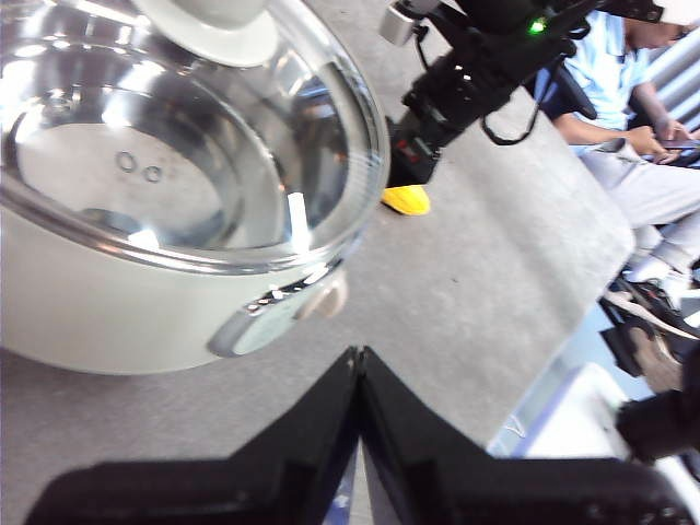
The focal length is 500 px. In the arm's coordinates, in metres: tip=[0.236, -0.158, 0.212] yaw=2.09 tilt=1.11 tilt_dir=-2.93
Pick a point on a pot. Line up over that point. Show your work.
Pot: at (121, 312)
Spot straight below the gripper: below the image
Gap right in the image ≈ -0.054 m
Gap up in the image ≈ 0.057 m
Image right, in the arm's axes = (cos(yaw), sin(yaw)) = (cos(2.09), sin(2.09)) = (-0.496, 0.868)
Image up, in the arm's axes = (-sin(yaw), cos(yaw)) = (-0.868, -0.496)
Move = gap right × image right + gap up × image up = -0.054 × (-0.496, 0.868) + 0.057 × (-0.868, -0.496) = (-0.023, -0.075) m
Target = tip + move = (0.236, -0.158) + (-0.023, -0.075) = (0.213, -0.233) m
Length of the move = √((-0.023)² + (-0.075)²) = 0.078 m
Lined up to begin with (within 0.02 m)? 0.078 ≥ 0.02, so no
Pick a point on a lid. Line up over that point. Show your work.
Lid: at (198, 121)
Spot straight below the gripper: below the image
Gap right in the image ≈ -0.046 m
Gap up in the image ≈ 0.240 m
Image right, in the arm's axes = (cos(yaw), sin(yaw)) = (cos(2.09), sin(2.09)) = (-0.496, 0.868)
Image up, in the arm's axes = (-sin(yaw), cos(yaw)) = (-0.868, -0.496)
Move = gap right × image right + gap up × image up = -0.046 × (-0.496, 0.868) + 0.240 × (-0.868, -0.496) = (-0.186, -0.159) m
Target = tip + move = (0.236, -0.158) + (-0.186, -0.159) = (0.050, -0.317) m
Length of the move = √((-0.186)² + (-0.159)²) = 0.245 m
Lined up to begin with (within 0.02 m)? 0.245 ≥ 0.02, so no
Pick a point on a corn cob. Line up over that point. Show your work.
Corn cob: at (405, 199)
Spot straight below the gripper: below the image
Gap right in the image ≈ 0.156 m
Gap up in the image ≈ 0.298 m
Image right, in the arm's axes = (cos(yaw), sin(yaw)) = (cos(2.09), sin(2.09)) = (-0.496, 0.868)
Image up, in the arm's axes = (-sin(yaw), cos(yaw)) = (-0.868, -0.496)
Move = gap right × image right + gap up × image up = 0.156 × (-0.496, 0.868) + 0.298 × (-0.868, -0.496) = (-0.336, -0.012) m
Target = tip + move = (0.236, -0.158) + (-0.336, -0.012) = (-0.100, -0.170) m
Length of the move = √((-0.336)² + (-0.012)²) = 0.336 m
Lined up to begin with (within 0.02 m)? 0.336 ≥ 0.02, so no
